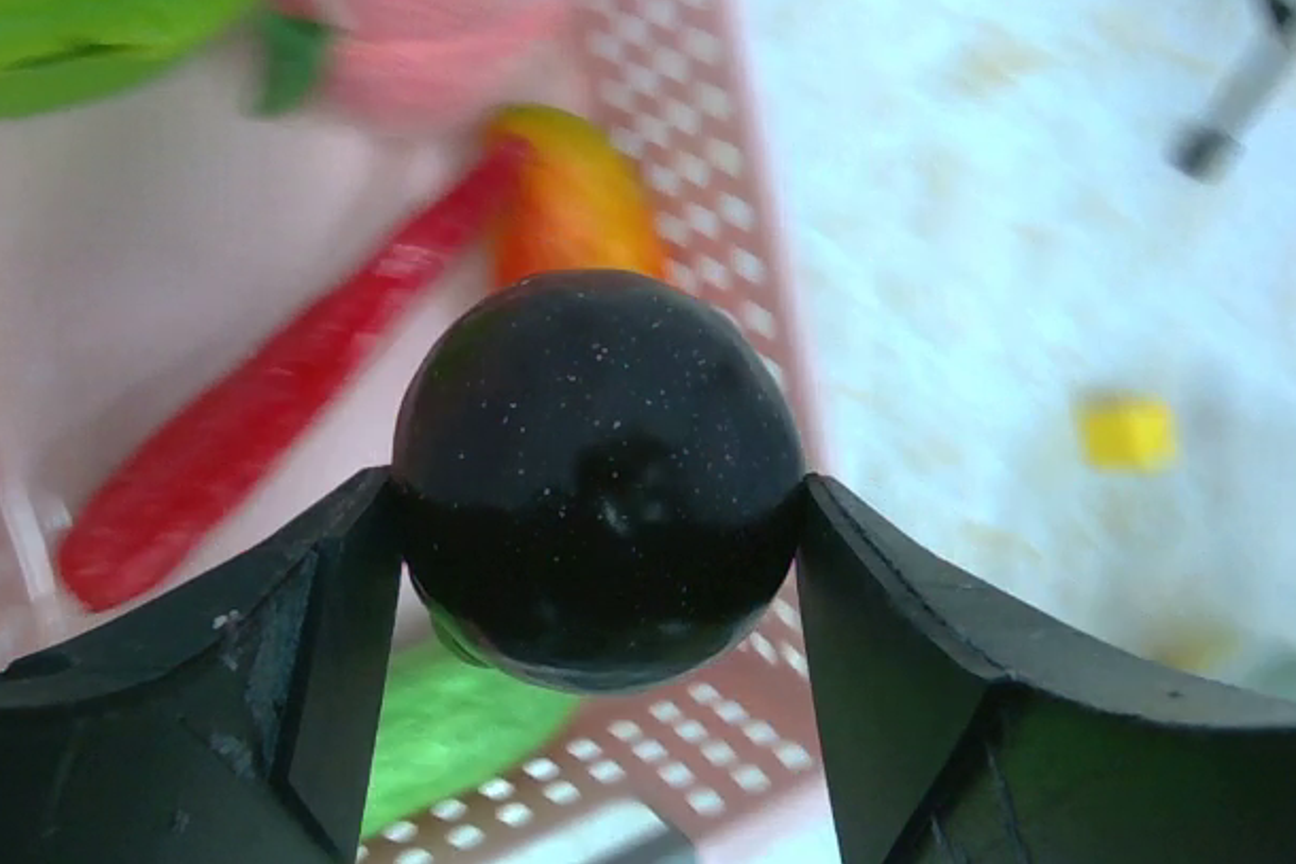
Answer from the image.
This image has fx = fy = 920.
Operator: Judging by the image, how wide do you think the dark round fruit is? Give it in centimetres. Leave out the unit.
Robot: 5.8
